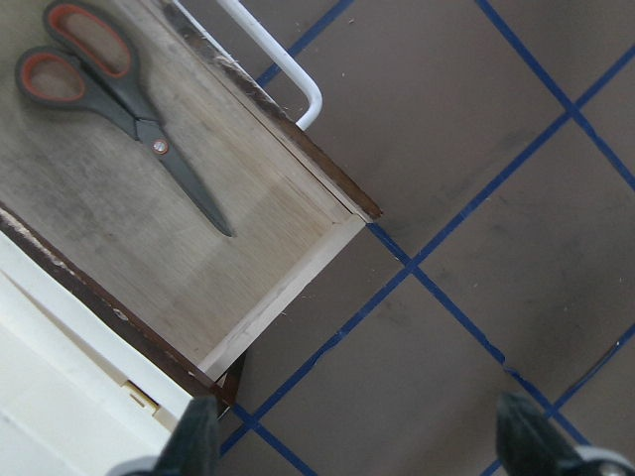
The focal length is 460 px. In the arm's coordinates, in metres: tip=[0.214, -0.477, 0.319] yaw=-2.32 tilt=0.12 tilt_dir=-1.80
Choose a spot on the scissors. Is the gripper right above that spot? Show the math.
Scissors: at (95, 78)
Going straight down, the gripper lands at: (301, 282)
Offset right in the picture ~ -0.146 m
Offset up in the picture ~ 0.167 m
Picture right, in the arm's axes = (cos(yaw), sin(yaw)) = (cos(-2.32), sin(-2.32)) = (-0.681, -0.732)
Picture up, in the arm's axes = (-sin(yaw), cos(yaw)) = (0.732, -0.681)
Move = offset right * picture right + offset up * picture up = -0.146 * (-0.681, -0.732) + 0.167 * (0.732, -0.681) = (0.222, -0.007) m
Goal = tip + move = (0.214, -0.477) + (0.222, -0.007) = (0.436, -0.484) m
Distance to move = sqrt(0.222**2 + (-0.007)**2) = 0.222 m
Lined up (within 0.02 m)? 0.222 >= 0.02, so no
